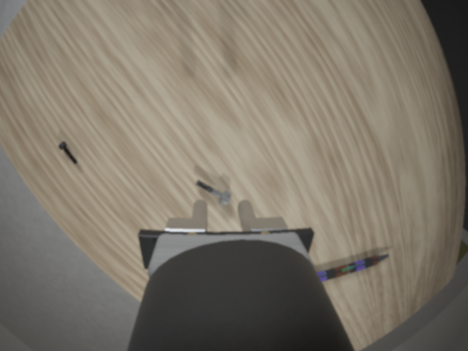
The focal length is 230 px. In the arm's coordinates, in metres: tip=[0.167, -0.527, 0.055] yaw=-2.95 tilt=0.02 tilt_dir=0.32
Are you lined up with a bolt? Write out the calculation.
Bolt: pixel (223, 195)
Going straight down, the gripper lands at: (220, 175)
Gap right in the picture ≈ 0.003 m
Gap up in the picture ≈ -0.017 m
Picture right, in the arm's axes = (cos(yaw), sin(yaw)) = (cos(-2.95), sin(-2.95)) = (-0.982, -0.190)
Picture up, in the arm's axes = (-sin(yaw), cos(yaw)) = (0.190, -0.982)
Move = gap right × picture right + gap up × picture up = 0.003 × (-0.982, -0.190) + (-0.017) × (0.190, -0.982) = (-0.006, 0.016) m
Target = tip + move = (0.167, -0.527) + (-0.006, 0.016) = (0.161, -0.511) m
Distance to move = √((-0.006)² + 0.016²) = 0.017 m
Lined up (within 0.02 m)? 0.017 < 0.02, so yes
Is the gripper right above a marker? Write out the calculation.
Marker: pixel (351, 268)
Going straight down, the gripper lands at: (220, 175)
Gap right in the picture ≈ 0.180 m
Gap up in the picture ≈ -0.129 m
Picture right, in the arm's axes = (cos(yaw), sin(yaw)) = (cos(-2.95), sin(-2.95)) = (-0.982, -0.190)
Picture up, in the arm's axes = (-sin(yaw), cos(yaw)) = (0.190, -0.982)
Move = gap right × picture right + gap up × picture up = 0.180 × (-0.982, -0.190) + (-0.129) × (0.190, -0.982) = (-0.201, 0.092) m
Target = tip + move = (0.167, -0.527) + (-0.201, 0.092) = (-0.034, -0.435) m
Distance to move = √((-0.201)² + 0.092²) = 0.221 m
Lined up (within 0.02 m)? 0.221 ≥ 0.02, so no
